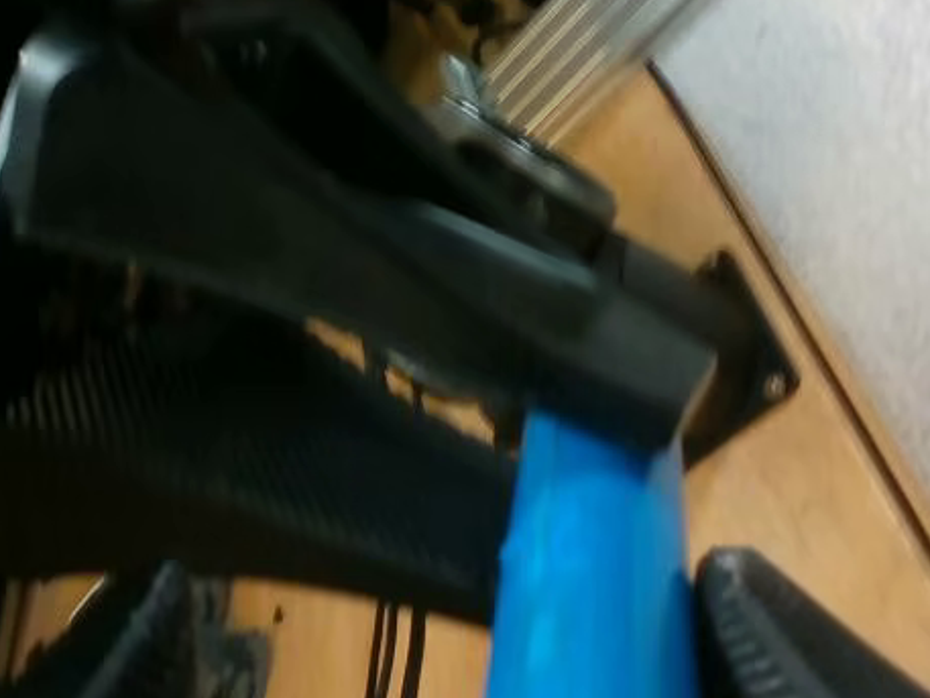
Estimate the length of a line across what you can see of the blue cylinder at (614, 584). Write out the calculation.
Real size ≈ 1.7 cm
Edges: (501, 584), (686, 584)
Size in pixels = 686 - 501 = 185 px
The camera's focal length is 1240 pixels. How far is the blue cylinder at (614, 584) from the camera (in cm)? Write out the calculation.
Distance = focal length * real size / size in pixels = 1240 * 1.7 / 185 = 11.4 cm
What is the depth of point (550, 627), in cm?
10.8
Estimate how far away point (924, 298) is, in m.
0.45
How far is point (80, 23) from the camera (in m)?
0.14
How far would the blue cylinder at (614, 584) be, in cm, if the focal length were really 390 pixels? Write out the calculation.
Distance = focal length * real size / size in pixels = 390 * 1.7 / 185 = 3.6 cm
